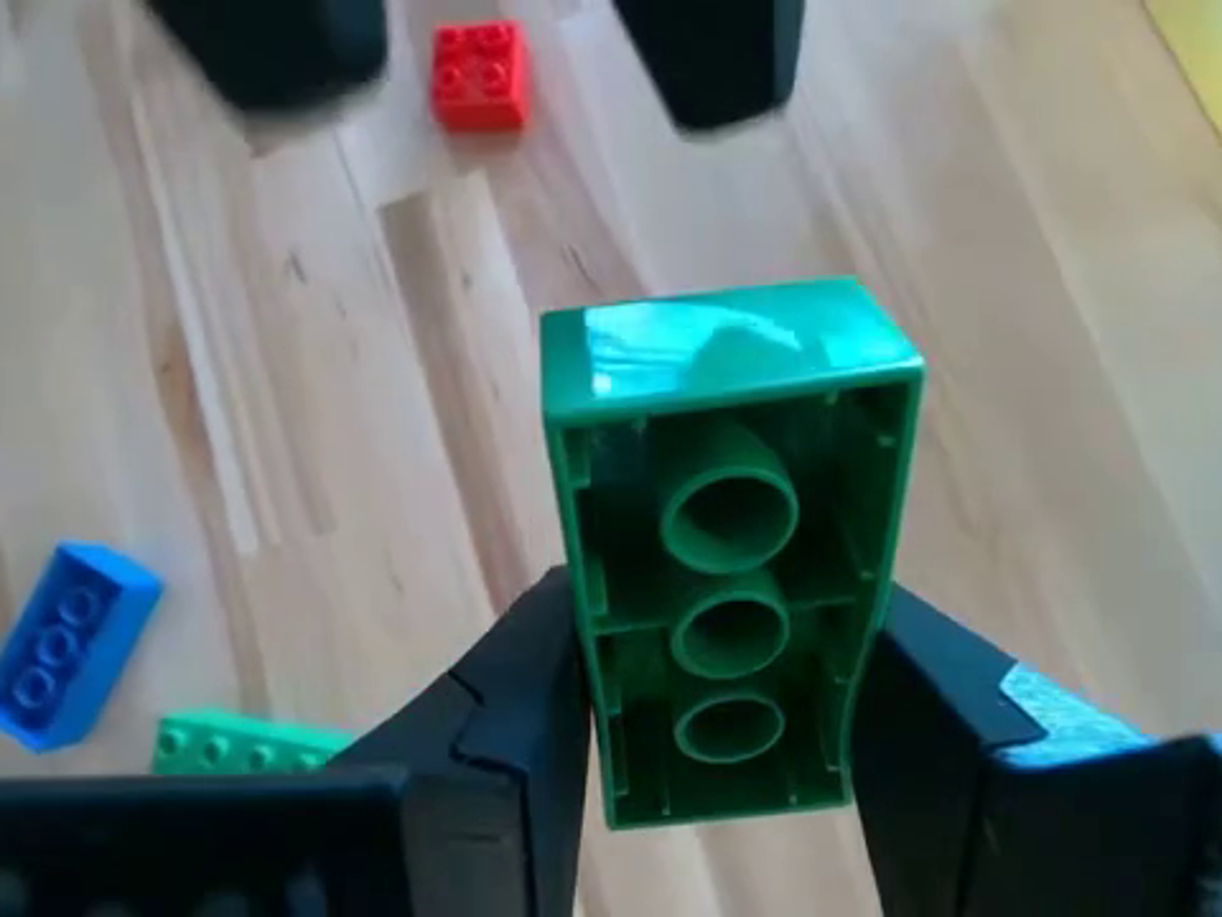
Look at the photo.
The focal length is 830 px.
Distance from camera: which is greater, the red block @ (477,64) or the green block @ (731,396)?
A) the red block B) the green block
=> A
